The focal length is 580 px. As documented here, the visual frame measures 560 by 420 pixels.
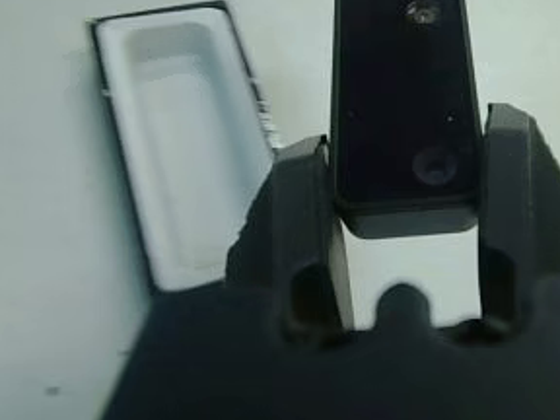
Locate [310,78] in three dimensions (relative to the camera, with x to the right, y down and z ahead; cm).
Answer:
(1.1, -5.3, 23.2)

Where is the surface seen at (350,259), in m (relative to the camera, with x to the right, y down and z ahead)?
(0.025, 0.017, 0.204)

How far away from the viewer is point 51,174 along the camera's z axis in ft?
0.71

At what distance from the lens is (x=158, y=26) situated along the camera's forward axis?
21.5 cm

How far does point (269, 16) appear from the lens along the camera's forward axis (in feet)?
0.80

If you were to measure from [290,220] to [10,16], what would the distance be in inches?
7.76

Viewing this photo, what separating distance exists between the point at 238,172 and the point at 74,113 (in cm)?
6.2

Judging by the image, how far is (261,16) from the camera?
0.24 meters

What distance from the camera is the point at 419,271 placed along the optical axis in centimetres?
20.2

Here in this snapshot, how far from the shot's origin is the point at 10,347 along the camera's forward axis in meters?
0.20

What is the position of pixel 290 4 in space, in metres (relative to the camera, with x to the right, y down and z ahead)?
(0.004, -0.088, 0.246)

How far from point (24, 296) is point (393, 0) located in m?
0.15

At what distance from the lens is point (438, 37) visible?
0.11 m

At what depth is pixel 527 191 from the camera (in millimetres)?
80

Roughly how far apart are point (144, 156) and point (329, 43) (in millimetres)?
91

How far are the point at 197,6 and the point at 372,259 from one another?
11.2cm

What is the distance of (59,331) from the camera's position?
198 mm

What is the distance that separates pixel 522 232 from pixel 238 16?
194mm
